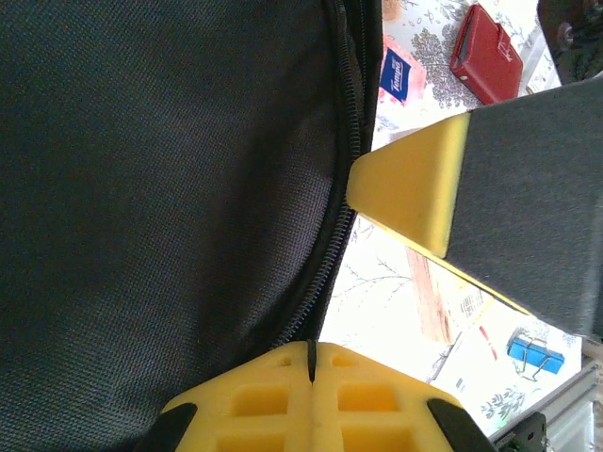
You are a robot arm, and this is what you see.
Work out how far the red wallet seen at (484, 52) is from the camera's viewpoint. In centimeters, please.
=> Roughly 36.3 cm.
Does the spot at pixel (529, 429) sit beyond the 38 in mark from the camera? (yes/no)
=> No
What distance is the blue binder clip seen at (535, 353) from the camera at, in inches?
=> Its depth is about 16.4 in.
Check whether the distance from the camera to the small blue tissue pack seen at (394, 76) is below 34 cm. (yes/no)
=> Yes
